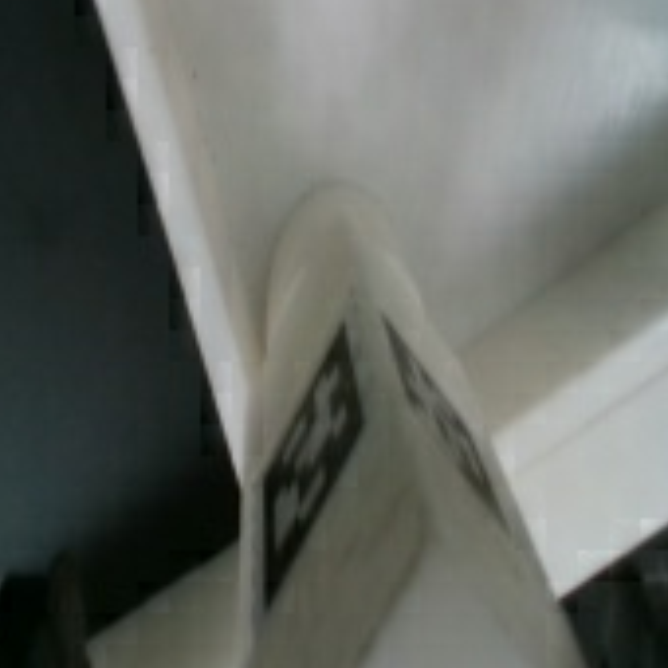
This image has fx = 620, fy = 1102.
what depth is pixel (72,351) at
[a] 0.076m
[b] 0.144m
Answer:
b
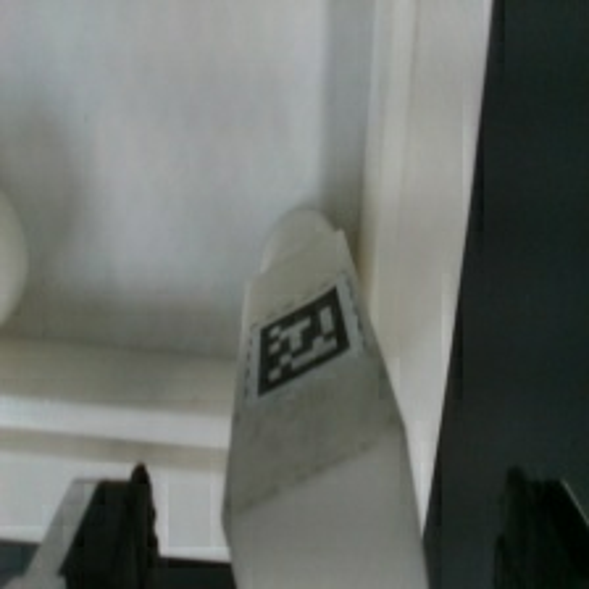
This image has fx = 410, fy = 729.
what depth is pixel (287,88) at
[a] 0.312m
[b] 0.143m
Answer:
b
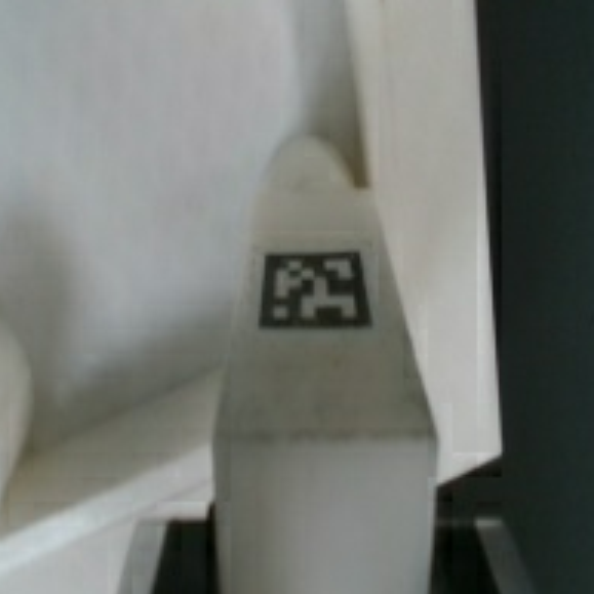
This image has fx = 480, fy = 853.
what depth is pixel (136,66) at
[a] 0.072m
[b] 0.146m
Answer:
b
